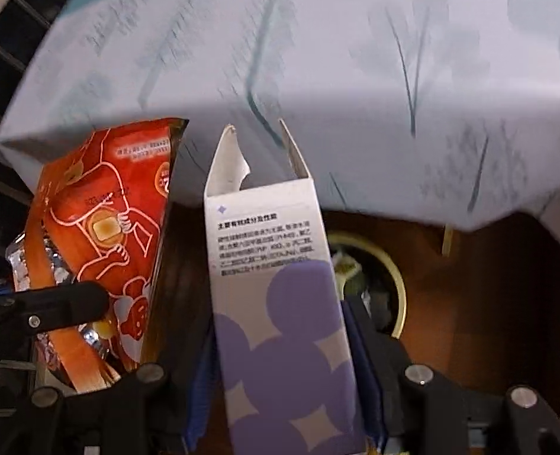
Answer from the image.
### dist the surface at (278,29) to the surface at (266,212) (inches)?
around 6.4 inches

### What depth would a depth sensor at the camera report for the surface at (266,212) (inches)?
around 4.0 inches

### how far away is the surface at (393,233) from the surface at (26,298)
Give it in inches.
around 30.4 inches

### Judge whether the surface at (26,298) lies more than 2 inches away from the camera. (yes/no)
yes

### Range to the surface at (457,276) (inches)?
around 28.4 inches

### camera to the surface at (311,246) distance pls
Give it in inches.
around 3.7 inches

